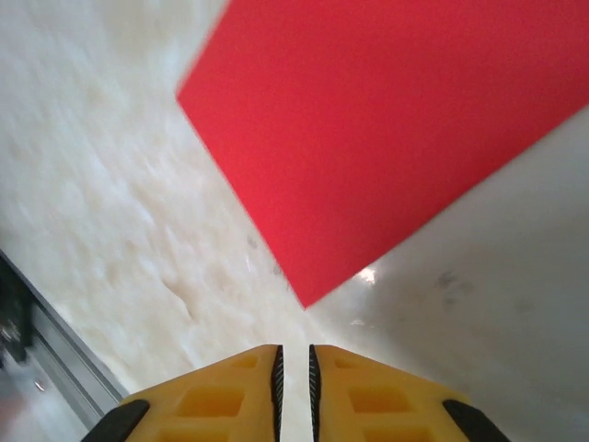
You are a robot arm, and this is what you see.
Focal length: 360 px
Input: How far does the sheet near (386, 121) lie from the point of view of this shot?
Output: 96 mm
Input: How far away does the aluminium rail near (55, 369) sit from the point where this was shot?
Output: 275 mm
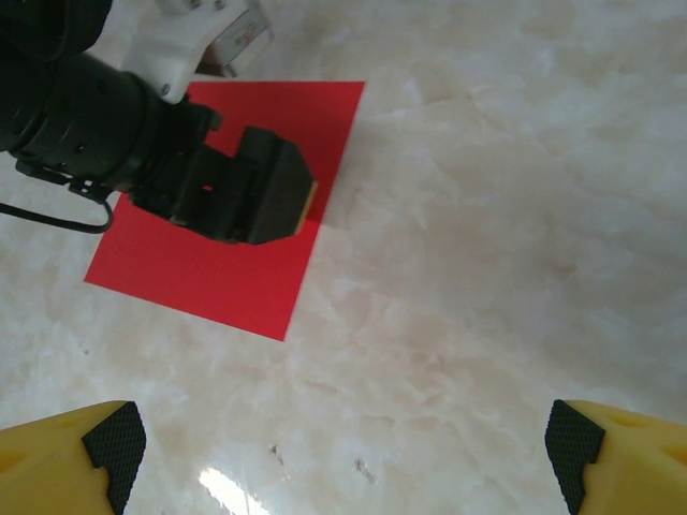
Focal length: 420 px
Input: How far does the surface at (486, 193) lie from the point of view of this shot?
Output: 254 mm
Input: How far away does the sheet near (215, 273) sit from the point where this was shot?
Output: 304 mm
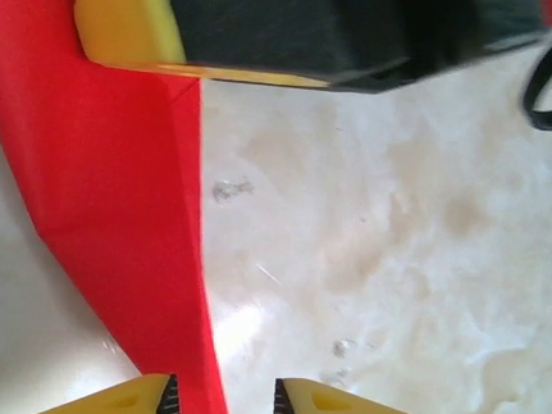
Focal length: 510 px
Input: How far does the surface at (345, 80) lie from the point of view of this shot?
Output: 106 mm
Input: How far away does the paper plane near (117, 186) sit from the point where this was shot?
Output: 133 mm
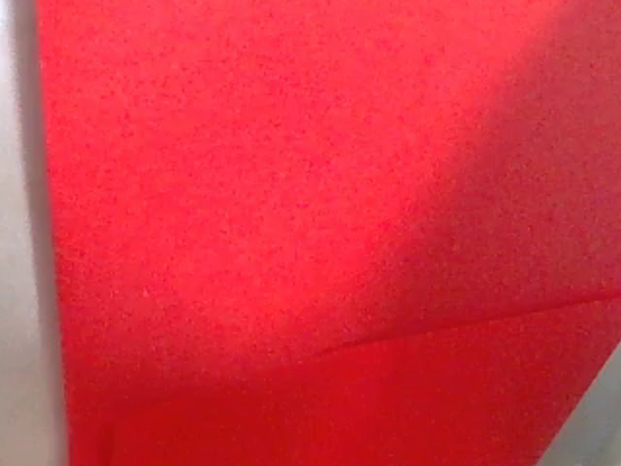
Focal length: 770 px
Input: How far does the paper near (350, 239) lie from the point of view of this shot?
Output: 88 mm
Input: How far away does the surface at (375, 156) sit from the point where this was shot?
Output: 89 mm
